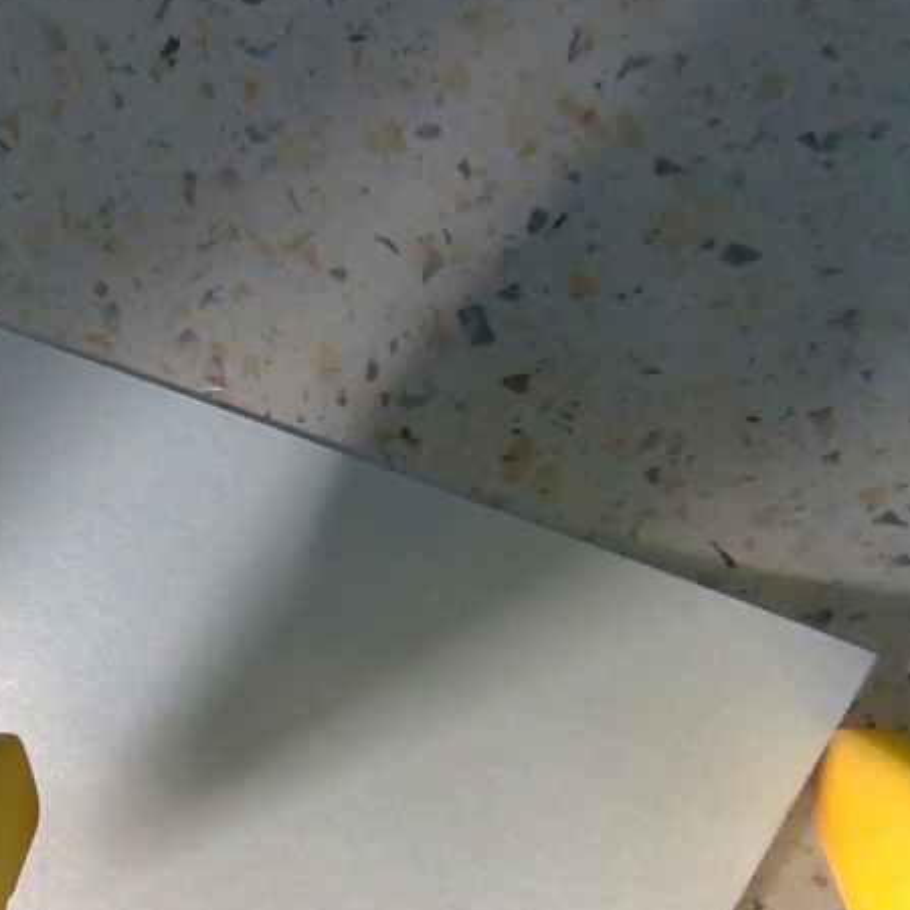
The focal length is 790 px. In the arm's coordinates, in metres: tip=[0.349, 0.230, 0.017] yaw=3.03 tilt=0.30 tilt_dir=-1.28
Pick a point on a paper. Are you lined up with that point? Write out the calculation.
Paper: pixel (336, 708)
Going straight down, the gripper lands at: (427, 744)
Gap right in the image ≈ -0.012 m
Gap up in the image ≈ 0.005 m
Image right, in the arm's axes = (cos(yaw), sin(yaw)) = (cos(3.03), sin(3.03)) = (-0.994, 0.111)
Image up, in the arm's axes = (-sin(yaw), cos(yaw)) = (-0.111, -0.994)
Move = gap right × image right + gap up × image up = -0.012 × (-0.994, 0.111) + 0.005 × (-0.111, -0.994) = (0.011, -0.006) m
Target = tip + move = (0.349, 0.230) + (0.011, -0.006) = (0.360, 0.224) m
Distance to move = √(0.011² + (-0.006)²) = 0.013 m
Lined up (within 0.02 m)? 0.013 < 0.02, so yes
